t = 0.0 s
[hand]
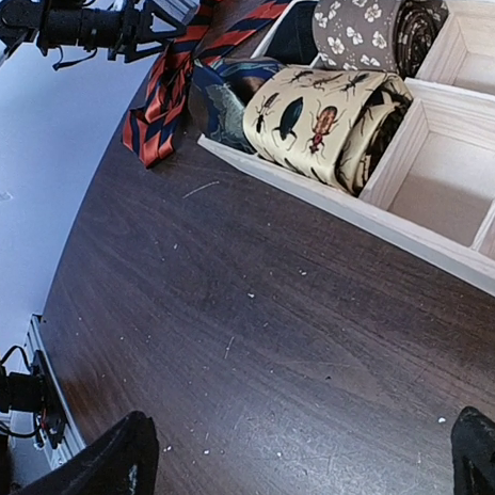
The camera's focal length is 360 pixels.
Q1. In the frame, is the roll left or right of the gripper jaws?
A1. Right.

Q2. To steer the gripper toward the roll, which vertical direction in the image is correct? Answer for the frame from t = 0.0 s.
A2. Up.

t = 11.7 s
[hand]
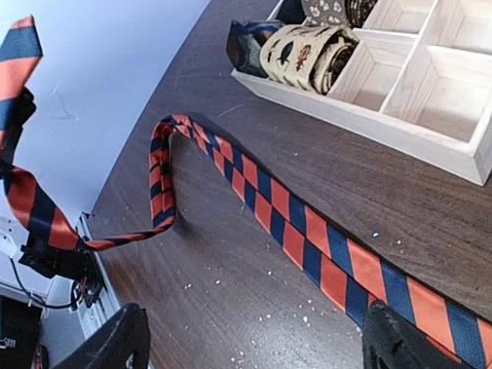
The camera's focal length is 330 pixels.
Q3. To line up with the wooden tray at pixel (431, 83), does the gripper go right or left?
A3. Right.

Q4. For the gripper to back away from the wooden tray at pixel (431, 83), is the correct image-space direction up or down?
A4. Down.

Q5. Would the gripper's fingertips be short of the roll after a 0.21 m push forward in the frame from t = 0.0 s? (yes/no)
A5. No.

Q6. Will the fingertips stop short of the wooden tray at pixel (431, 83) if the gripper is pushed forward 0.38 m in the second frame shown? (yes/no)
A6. No.

